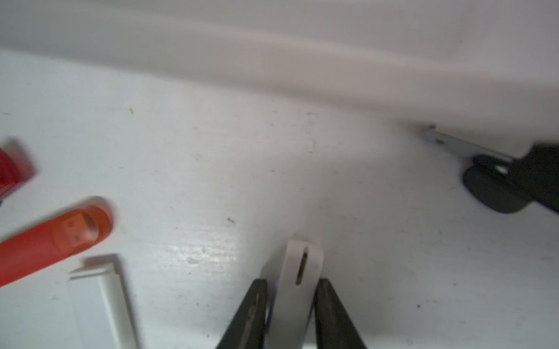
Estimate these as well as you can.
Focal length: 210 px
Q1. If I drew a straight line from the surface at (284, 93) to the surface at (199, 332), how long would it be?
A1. 10.9 centimeters

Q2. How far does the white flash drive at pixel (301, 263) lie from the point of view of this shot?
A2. 8.9 centimeters

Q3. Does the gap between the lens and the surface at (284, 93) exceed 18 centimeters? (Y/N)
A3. N

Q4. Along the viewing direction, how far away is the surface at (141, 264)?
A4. 9.8 centimeters

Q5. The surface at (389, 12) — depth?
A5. 8.1 centimeters

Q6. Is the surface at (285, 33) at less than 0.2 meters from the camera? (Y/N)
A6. Y

